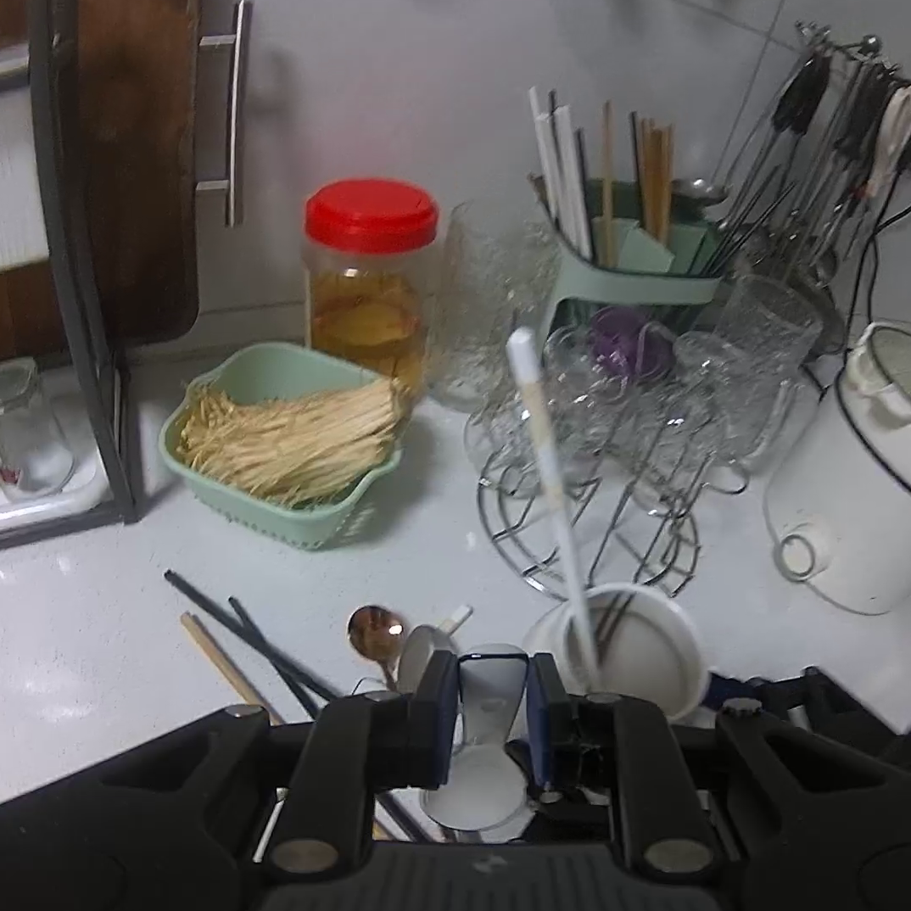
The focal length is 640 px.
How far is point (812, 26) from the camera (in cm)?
36.4
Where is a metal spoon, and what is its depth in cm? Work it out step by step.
Position in the image: (374, 628)
Edges: (350, 642), (401, 651)
Size in pixels = √((401 − 350)² + (651 − 642)²) = 52 px
Physical size ≈ 2.9 cm
Distance from the camera = focal length × physical size ÷ size in pixels = 640 × 2.9 ÷ 52 = 35.7 cm
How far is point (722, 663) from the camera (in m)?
0.411
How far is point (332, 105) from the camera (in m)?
0.370
